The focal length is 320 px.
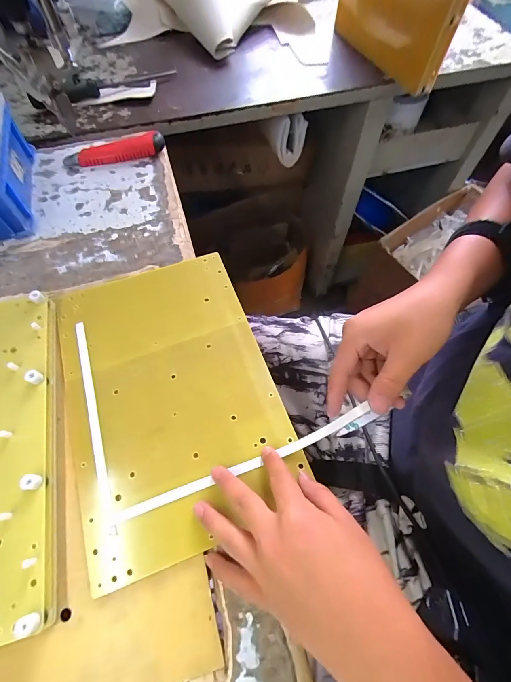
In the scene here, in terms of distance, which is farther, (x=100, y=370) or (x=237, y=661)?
(x=100, y=370)

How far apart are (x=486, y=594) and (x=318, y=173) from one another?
3.330 feet

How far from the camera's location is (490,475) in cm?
21.8

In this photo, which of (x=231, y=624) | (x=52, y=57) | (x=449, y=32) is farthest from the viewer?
(x=449, y=32)

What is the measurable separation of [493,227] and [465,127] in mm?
669

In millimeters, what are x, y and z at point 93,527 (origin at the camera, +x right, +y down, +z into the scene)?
(-135, 156, 269)

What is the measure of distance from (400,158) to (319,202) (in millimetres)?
328

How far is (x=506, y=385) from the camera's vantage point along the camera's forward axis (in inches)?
8.86

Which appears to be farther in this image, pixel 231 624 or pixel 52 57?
pixel 52 57

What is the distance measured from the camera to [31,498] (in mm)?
267

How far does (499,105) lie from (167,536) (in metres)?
1.013

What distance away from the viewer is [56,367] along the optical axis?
1.068 feet

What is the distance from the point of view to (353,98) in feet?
1.989

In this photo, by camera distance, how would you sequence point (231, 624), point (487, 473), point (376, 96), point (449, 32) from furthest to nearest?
point (376, 96) → point (449, 32) → point (231, 624) → point (487, 473)

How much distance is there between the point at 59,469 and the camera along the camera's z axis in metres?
0.286

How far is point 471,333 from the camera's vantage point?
34.9 centimetres

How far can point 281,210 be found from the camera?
1.058 metres

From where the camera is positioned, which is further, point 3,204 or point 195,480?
point 3,204

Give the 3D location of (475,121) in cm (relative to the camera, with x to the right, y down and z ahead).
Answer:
(51.0, -50.9, 74.8)

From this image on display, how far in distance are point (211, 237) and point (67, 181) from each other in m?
0.613

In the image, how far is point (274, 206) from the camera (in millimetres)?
1038

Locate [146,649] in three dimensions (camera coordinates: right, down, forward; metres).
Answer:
(-0.081, 0.228, 0.238)

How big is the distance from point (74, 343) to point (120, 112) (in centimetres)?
43.9
